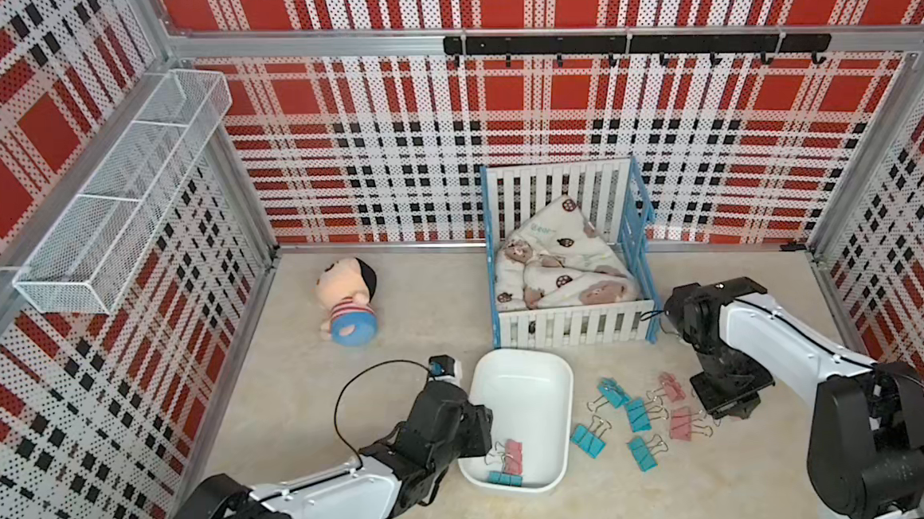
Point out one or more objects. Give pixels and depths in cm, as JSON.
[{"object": "printed white blanket", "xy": [557, 259], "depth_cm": 118.5}, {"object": "blue white toy crib", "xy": [571, 262], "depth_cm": 117.5}, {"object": "white wire mesh shelf", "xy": [84, 263], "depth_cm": 69.6}, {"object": "black hook rail", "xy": [769, 48], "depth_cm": 89.9}]
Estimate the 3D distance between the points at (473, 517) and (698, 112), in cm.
78.9
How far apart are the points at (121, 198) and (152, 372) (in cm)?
28.2
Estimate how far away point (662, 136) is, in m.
1.093
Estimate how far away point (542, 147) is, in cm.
111.6
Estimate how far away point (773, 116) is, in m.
1.048
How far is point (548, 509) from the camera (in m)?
0.881
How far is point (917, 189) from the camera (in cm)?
98.5
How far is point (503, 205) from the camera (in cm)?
113.6
